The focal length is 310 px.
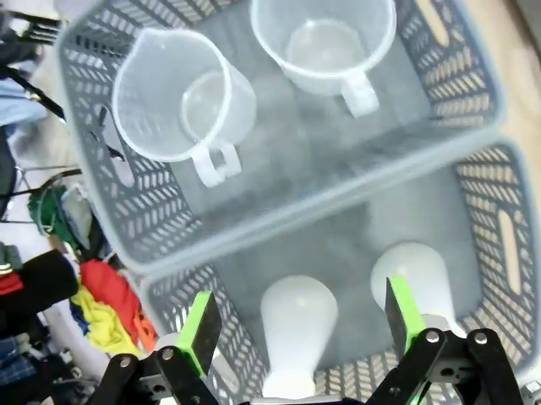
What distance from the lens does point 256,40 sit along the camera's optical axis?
28.5 centimetres

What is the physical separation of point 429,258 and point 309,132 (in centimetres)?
17.3

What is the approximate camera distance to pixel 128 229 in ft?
0.759

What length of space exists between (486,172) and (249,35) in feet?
0.859

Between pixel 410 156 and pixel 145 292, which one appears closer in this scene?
pixel 410 156

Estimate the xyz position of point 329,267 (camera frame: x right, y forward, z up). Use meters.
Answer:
(0.061, 0.320, -0.065)

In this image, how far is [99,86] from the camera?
246 mm

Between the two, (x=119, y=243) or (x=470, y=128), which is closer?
(x=470, y=128)

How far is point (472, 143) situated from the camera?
0.529 feet

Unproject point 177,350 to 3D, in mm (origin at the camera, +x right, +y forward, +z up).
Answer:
(-34, 98, -51)

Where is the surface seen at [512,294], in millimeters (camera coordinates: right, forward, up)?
(227, 218, -82)

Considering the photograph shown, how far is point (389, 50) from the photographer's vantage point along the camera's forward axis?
0.875ft

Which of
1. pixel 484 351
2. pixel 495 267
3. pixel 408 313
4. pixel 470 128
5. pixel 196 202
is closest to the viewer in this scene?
pixel 484 351

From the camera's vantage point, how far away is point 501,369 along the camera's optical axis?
0.062 m

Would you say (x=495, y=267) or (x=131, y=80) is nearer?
(x=131, y=80)

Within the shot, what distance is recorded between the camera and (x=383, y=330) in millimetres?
324

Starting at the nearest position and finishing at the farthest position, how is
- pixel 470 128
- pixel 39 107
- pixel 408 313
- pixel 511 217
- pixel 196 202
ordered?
1. pixel 408 313
2. pixel 470 128
3. pixel 511 217
4. pixel 196 202
5. pixel 39 107

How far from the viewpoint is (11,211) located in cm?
136.4

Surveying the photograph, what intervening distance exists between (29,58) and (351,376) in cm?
206.0

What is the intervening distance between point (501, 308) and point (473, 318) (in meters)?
0.051

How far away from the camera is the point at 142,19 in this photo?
0.238 meters

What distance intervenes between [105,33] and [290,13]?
0.175 m

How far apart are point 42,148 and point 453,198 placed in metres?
1.796
